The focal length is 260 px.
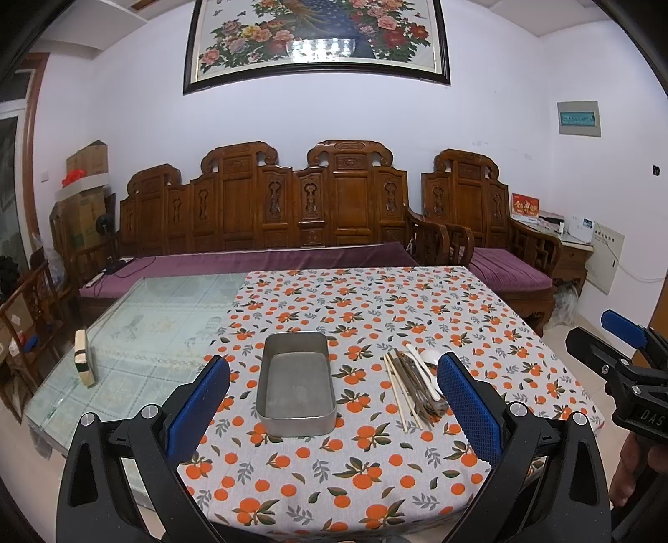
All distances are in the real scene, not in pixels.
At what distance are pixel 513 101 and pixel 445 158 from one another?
2.920ft

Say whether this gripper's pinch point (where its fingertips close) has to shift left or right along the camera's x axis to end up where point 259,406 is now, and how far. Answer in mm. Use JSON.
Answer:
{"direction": "left", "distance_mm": 116}

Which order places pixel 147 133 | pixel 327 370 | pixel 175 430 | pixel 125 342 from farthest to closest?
pixel 147 133, pixel 125 342, pixel 327 370, pixel 175 430

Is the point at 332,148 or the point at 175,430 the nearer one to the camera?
the point at 175,430

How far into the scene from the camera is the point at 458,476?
260 millimetres

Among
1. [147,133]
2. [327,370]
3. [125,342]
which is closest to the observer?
[327,370]

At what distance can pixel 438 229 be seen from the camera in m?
1.016

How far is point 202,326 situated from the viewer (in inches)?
24.24

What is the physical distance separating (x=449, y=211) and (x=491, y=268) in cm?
54.1

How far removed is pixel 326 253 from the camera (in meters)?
1.405

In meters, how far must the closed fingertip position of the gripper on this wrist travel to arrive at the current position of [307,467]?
0.284

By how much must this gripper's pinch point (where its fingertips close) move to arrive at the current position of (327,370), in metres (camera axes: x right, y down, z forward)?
(-0.012, 0.133, 0.353)

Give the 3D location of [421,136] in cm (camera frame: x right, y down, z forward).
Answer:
(56.7, -94.5, 138.3)

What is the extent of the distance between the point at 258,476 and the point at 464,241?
1.171 m

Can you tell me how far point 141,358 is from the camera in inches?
18.96

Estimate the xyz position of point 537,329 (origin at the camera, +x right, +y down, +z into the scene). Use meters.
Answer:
(1.235, 0.275, 1.172)

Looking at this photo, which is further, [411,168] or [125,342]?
[411,168]

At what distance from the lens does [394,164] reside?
57.57 inches

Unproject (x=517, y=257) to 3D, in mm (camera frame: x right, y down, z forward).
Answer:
(1245, -181, 1414)

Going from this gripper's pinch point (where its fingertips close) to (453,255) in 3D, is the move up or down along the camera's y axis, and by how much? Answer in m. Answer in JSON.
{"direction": "up", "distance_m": 0.175}

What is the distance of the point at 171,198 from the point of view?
1436 millimetres

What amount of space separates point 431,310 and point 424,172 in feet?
3.867

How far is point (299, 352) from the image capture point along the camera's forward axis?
52.5 centimetres

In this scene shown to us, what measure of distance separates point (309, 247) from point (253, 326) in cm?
96.3

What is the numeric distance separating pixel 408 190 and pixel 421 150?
0.285 m

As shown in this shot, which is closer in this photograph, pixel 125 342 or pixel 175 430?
pixel 175 430

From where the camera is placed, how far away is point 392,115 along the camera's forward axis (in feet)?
4.364
